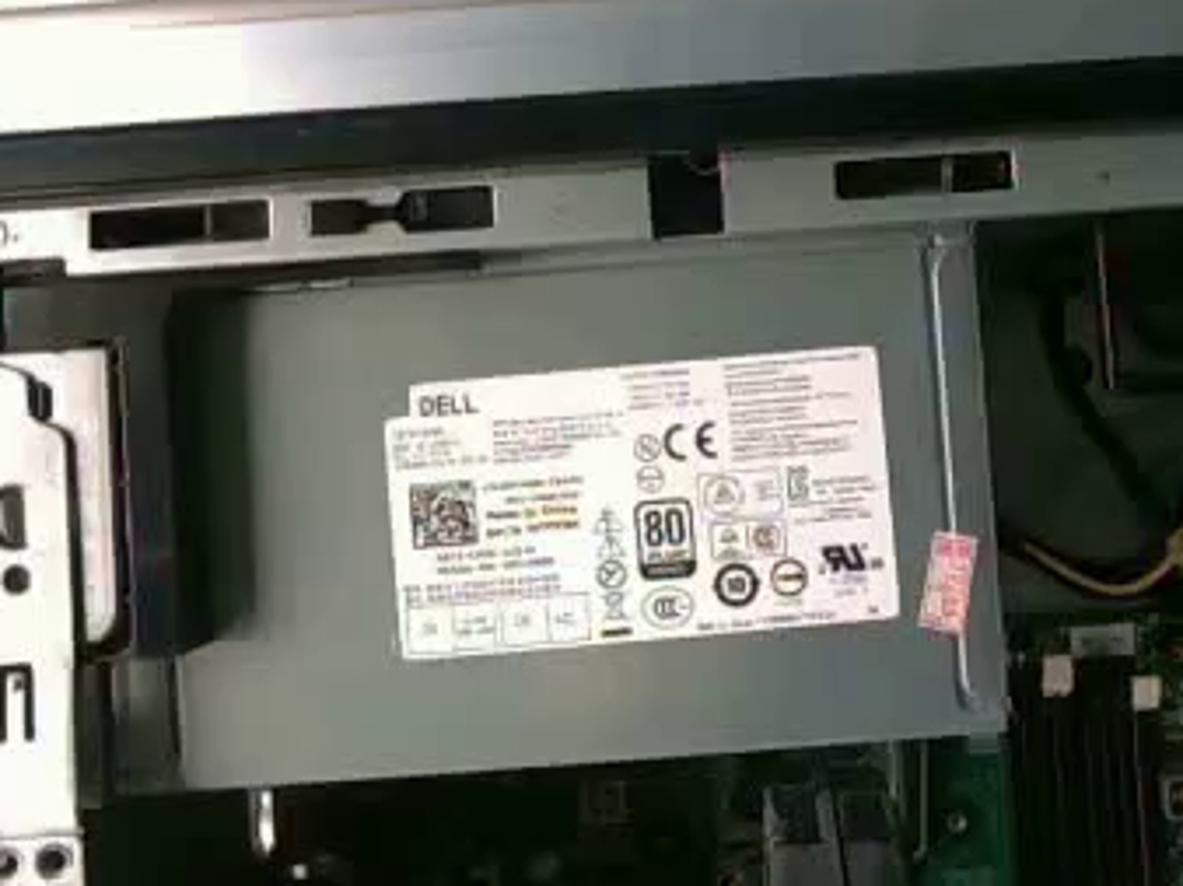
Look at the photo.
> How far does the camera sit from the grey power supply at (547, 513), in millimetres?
Looking through the camera, the grey power supply at (547, 513) is about 215 mm away.
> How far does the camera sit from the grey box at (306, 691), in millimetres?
Looking through the camera, the grey box at (306, 691) is about 213 mm away.
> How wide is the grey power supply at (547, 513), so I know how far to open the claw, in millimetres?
The physical width of the grey power supply at (547, 513) comes out to 78 mm.
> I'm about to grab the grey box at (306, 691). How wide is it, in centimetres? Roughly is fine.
A grasp on the grey box at (306, 691) requires a jaw opening of about 8 cm.
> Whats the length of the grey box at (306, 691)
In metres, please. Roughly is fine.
Along its longest axis, the grey box at (306, 691) measures 0.12 m.
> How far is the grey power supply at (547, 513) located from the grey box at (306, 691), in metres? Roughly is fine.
In the real scene, the grey power supply at (547, 513) and the grey box at (306, 691) are separated by 0.05 m, point to point.
